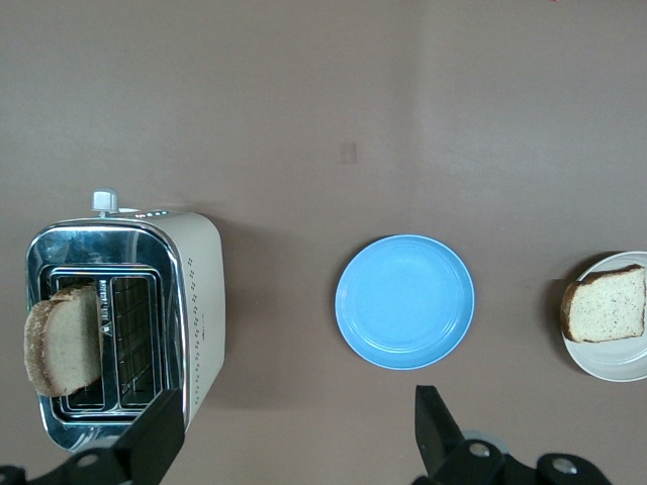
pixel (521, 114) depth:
54.1 centimetres
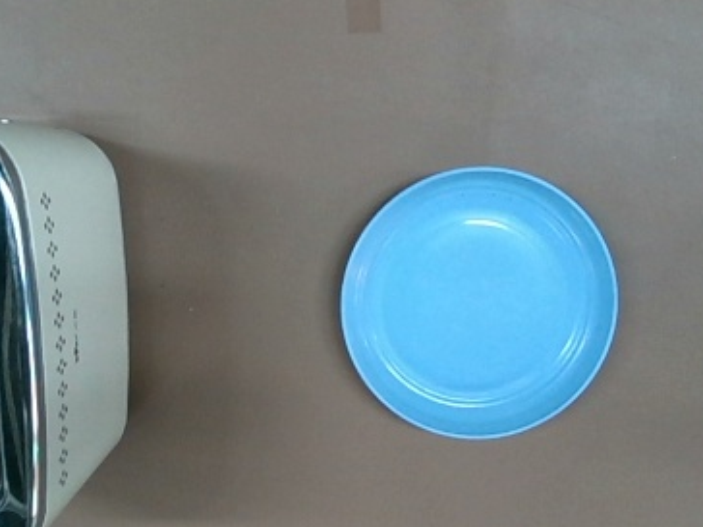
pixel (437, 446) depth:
57.4 centimetres
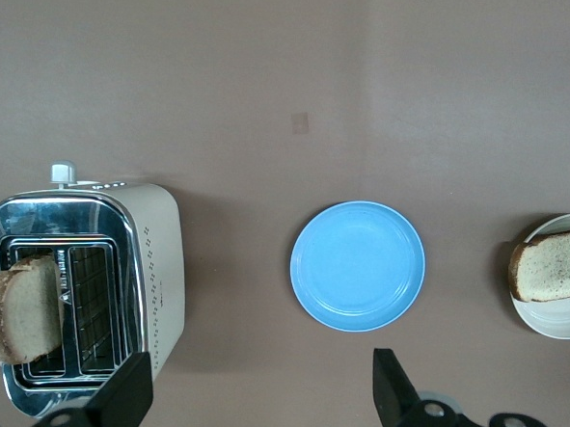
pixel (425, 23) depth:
52.0 centimetres
